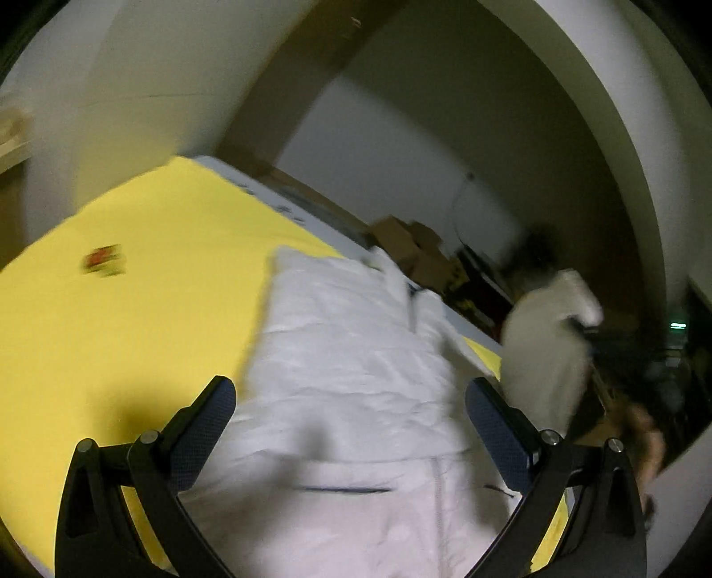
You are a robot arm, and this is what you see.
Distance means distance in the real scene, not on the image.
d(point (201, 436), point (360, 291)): 39 cm
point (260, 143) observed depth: 101 cm
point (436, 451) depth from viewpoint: 29 cm
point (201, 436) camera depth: 8 cm
